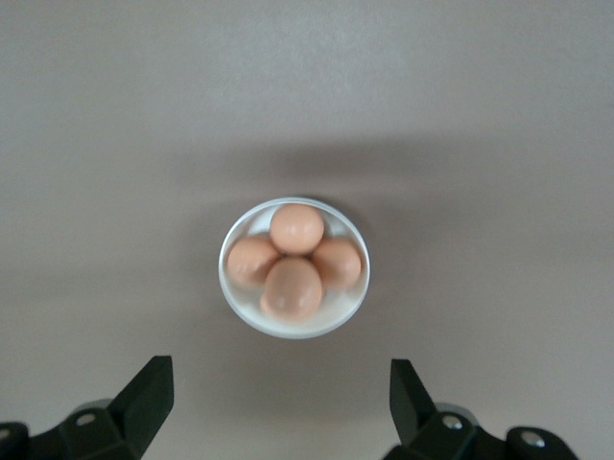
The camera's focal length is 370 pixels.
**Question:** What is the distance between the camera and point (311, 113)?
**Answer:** 29.9 centimetres.

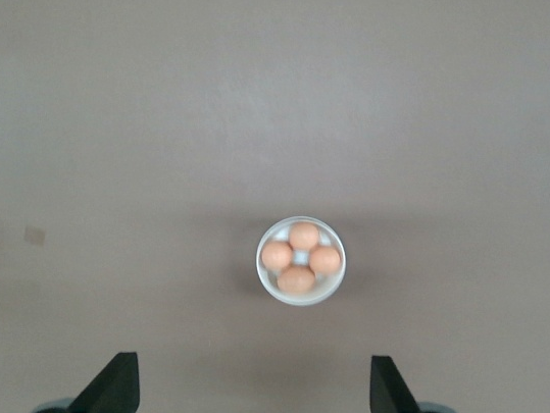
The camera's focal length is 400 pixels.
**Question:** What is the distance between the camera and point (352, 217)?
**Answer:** 56.5 centimetres.

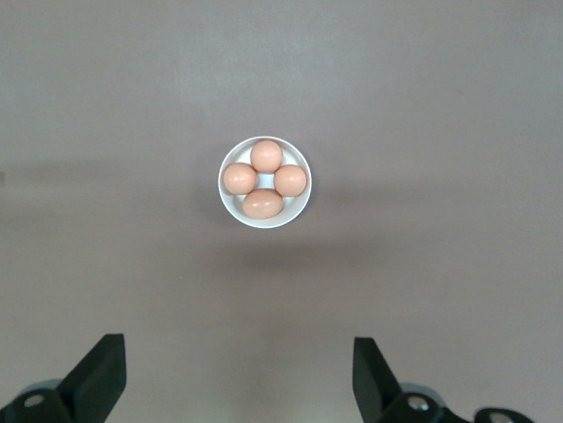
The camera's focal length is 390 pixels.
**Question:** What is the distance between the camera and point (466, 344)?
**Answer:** 59.9 centimetres.

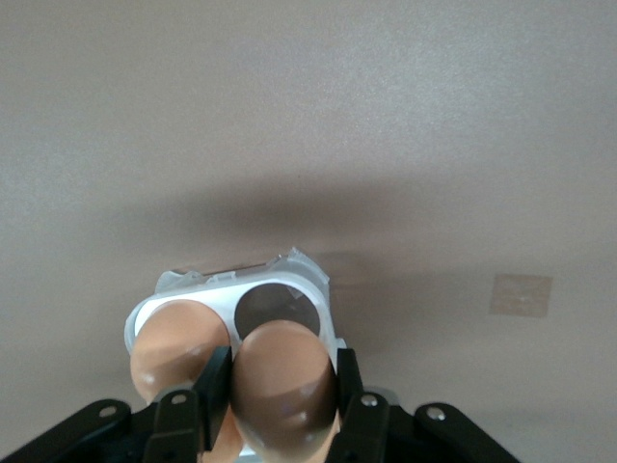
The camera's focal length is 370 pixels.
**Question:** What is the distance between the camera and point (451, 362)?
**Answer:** 20.7 centimetres.

